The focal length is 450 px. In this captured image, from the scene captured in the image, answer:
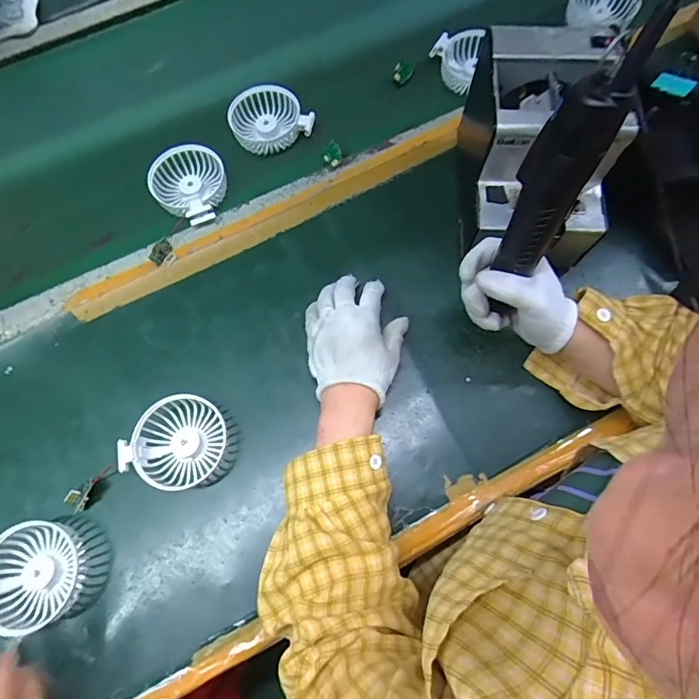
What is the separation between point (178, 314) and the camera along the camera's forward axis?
503mm

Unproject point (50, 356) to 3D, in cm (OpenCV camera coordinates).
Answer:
(-32.4, 0.8, 48.6)

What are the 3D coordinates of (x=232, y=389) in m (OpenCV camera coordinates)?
(-0.125, 0.043, 0.479)

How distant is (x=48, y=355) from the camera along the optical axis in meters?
0.49

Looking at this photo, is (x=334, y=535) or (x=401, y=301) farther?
(x=401, y=301)

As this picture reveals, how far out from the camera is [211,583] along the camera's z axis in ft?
1.36

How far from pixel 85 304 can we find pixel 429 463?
41.0cm

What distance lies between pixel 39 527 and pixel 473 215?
510mm

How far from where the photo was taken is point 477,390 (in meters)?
0.46

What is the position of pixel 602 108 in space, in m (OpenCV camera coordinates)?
(0.143, -0.136, 0.254)

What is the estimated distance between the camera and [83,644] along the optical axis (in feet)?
1.32

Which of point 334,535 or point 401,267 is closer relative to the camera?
point 334,535

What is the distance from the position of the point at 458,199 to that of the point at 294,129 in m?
0.22

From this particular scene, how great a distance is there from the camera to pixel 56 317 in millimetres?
494

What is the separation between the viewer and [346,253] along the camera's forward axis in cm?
50.2

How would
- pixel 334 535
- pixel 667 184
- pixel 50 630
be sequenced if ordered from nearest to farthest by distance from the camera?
pixel 334 535 → pixel 50 630 → pixel 667 184

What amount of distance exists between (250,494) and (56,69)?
65.1cm

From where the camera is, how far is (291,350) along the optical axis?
48.6cm

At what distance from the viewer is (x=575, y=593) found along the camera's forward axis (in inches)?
7.48

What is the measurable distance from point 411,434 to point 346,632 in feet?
0.62

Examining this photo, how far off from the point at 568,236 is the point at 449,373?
178 mm

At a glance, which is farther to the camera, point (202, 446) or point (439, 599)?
point (202, 446)

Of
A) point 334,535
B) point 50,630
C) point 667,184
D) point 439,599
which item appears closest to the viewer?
point 439,599
